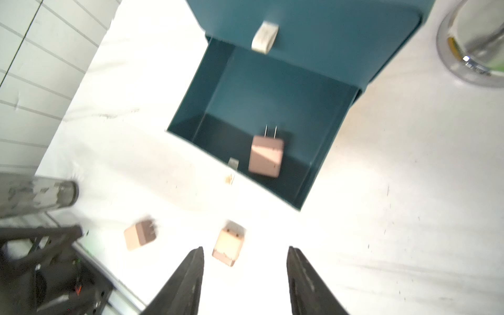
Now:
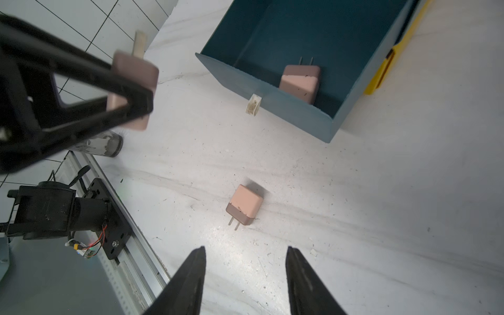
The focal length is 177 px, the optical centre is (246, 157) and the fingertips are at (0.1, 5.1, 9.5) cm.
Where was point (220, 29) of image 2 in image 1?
[186, 100]
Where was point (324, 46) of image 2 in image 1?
[282, 110]
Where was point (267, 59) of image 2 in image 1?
[233, 116]
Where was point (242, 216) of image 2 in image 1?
[228, 260]
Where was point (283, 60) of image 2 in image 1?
[249, 121]
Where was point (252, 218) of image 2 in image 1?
[235, 259]
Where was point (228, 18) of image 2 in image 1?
[192, 88]
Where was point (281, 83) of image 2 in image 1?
[251, 155]
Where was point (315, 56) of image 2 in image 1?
[278, 123]
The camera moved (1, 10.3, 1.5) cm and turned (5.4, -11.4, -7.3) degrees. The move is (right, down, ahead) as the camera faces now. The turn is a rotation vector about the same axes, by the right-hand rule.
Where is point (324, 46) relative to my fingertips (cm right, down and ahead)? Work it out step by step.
Same point in image 1: (282, 110)
Lens distortion: small
Corrected for the turn = (282, 110) rotated by (-5.4, 11.4, 7.3) degrees = (325, 132)
Parallax in y = 132 - 46 = 86 px
Pixels from centre = 132 - 157 = -25 px
Depth = (focal length * move down - pixels from centre * move ahead) / parallax = (177 * 10.3 - (-25) * 1.5) / 86 = (1823.1 - (-37.5)) / 86 = 1860.6 / 86 = 21.6 cm
Right of the camera ~ 9.5 cm
Down from the camera ~ -12.6 cm
From the fingertips = (right, down, depth) - fingertips = (9.5, -12.6, 21.6) - (0.1, 5.1, 9.5) = (9.4, -17.7, 12.1) cm
Would closing now pinch that exact spot? no
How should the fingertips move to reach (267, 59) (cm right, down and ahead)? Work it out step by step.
Same point in image 1: (233, 116)
Lens distortion: small
Corrected for the turn = (233, 116) rotated by (-5.4, 11.4, 7.3) degrees = (272, 134)
Parallax in y = 134 - 59 = 75 px
Pixels from centre = 134 - 157 = -23 px
Depth = (focal length * move down - pixels from centre * move ahead) / parallax = (177 * 10.3 - (-23) * 1.5) / 75 = (1823.1 - (-34.5)) / 75 = 1857.6 / 75 = 24.8 cm
Right of the camera ~ 3.0 cm
Down from the camera ~ -12.9 cm
From the fingertips = (right, down, depth) - fingertips = (3.0, -12.9, 24.8) - (0.1, 5.1, 9.5) = (2.9, -18.0, 15.3) cm
Would closing now pinch that exact spot? no
